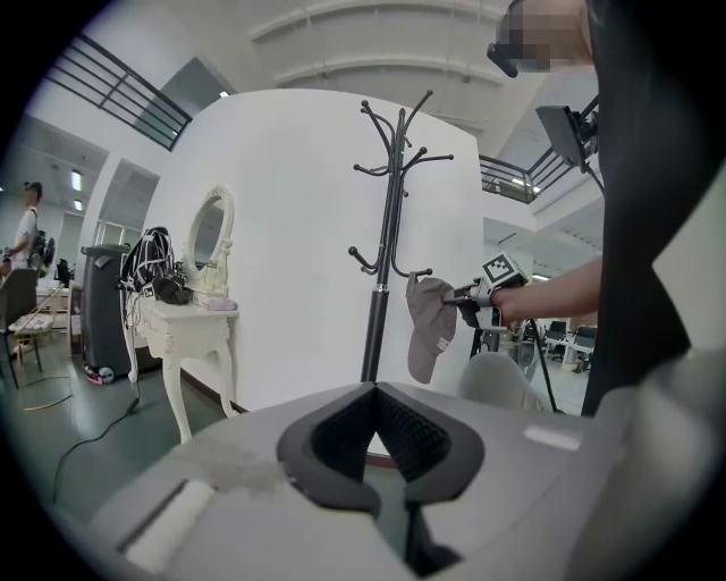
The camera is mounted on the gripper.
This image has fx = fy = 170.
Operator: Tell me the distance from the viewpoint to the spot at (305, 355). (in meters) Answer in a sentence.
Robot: The depth of the spot at (305, 355) is 0.801 m.
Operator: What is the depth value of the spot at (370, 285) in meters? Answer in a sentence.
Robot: Relative to the camera, the spot at (370, 285) sits at a depth of 0.779 m.
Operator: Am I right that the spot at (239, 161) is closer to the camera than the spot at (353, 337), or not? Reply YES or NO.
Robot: NO
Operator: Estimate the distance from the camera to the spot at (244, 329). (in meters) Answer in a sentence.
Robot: Looking through the camera, the spot at (244, 329) is about 0.862 m away.
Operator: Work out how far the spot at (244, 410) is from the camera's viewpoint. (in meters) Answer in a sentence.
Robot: The z-distance from the camera to the spot at (244, 410) is 0.838 m.
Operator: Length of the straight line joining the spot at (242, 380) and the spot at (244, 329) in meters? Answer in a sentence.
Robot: From the spot at (242, 380) to the spot at (244, 329) it is 0.336 m.
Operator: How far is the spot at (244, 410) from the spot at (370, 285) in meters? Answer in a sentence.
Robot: The direct distance between the spot at (244, 410) and the spot at (370, 285) works out to 1.142 m.
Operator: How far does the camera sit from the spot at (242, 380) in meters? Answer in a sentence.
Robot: The spot at (242, 380) lies at roughly 0.851 m from the camera.
